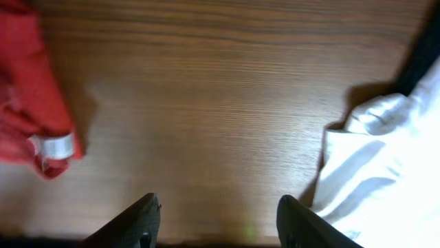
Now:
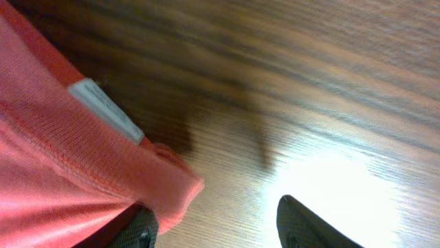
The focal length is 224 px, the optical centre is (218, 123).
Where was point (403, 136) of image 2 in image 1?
[187, 34]
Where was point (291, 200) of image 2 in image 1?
on the gripper
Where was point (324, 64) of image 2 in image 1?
[137, 11]
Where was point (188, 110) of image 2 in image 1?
[92, 50]
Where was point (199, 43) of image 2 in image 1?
[83, 17]
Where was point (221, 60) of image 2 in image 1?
[95, 22]
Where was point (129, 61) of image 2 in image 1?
[58, 34]
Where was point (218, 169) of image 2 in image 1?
[118, 76]
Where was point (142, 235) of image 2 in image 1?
on the gripper
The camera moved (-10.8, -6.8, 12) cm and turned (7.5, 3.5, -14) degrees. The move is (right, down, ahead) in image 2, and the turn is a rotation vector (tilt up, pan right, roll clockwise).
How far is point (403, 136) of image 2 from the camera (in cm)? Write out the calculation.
Same point in image 1: (187, 34)
Lens distortion: small
Corrected for the turn = (187, 34) rotated by (-7.5, -3.5, 14) degrees = (193, 59)
Shift in x = 193 - 403 = -210 px
Pixels from centre = 193 - 218 = -25 px
Depth = (focal length * move right - pixels from centre * move ahead) / shift = (224 * (-10.8) - (-25) * 12) / (-210) = (-2419.2 - (-300)) / (-210) = -2119.2 / (-210) = 10.1 cm
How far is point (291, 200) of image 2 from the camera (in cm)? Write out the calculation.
Same point in image 1: it moves with the camera, so can't triangulate
Depth ~ 8.4 cm
